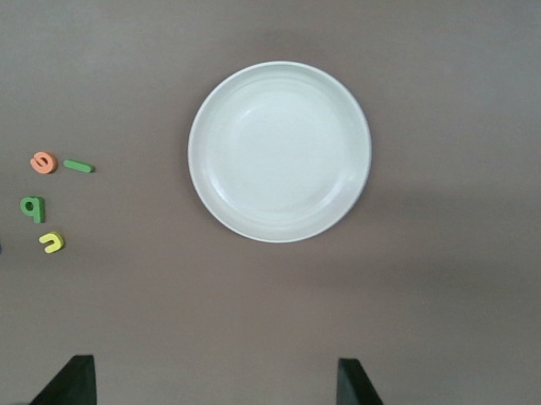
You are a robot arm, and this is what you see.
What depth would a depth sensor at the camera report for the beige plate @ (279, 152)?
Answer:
About 47.3 centimeters.
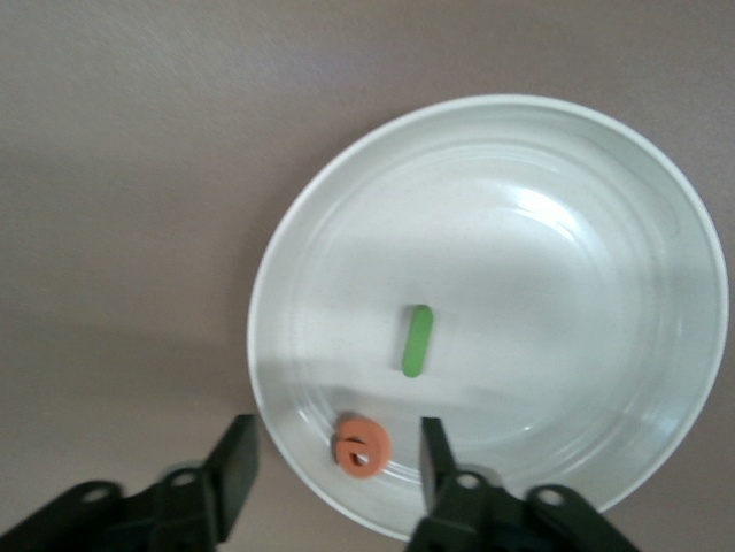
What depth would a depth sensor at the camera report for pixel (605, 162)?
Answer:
About 17.6 centimeters.
